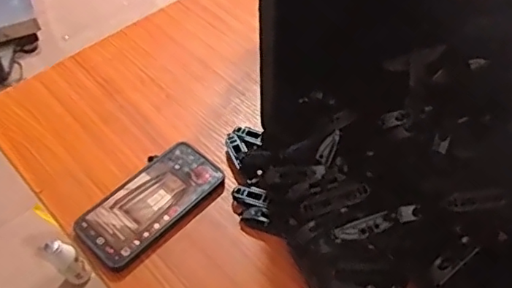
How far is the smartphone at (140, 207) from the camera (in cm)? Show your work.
Opposite edges: (91, 252), (207, 156)
Actual span across the line of sight: about 16.8 cm
Span in the image = sqrt((207 - 91)^2 + (252 - 156)^2) = 151 px
Focal length: about 540 px
Depth = focal length * actual span / span in the image = 540 * 16.8 / 151 = 60.1 cm
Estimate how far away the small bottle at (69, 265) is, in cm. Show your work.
Opposite edges: (46, 242), (86, 283)
Actual span across the line of sight: about 12.1 cm
Span in the image = sqrt((86 - 46)^2 + (283 - 242)^2) = 57 px
Depth = focal length * actual span / span in the image = 540 * 12.1 / 57 = 114.6 cm
